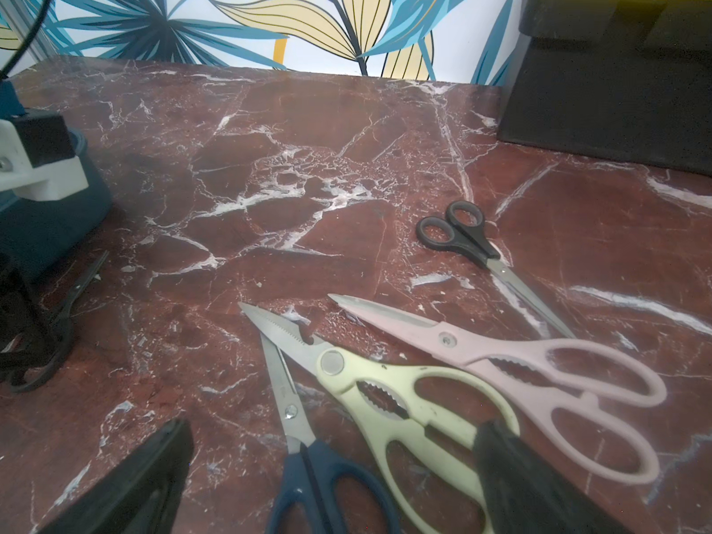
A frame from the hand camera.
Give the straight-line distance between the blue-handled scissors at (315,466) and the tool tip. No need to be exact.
Something like 0.09 meters.

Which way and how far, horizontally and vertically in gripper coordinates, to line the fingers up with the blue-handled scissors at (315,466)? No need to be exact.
Move the gripper 0.01 meters to the left and 0.08 meters down.

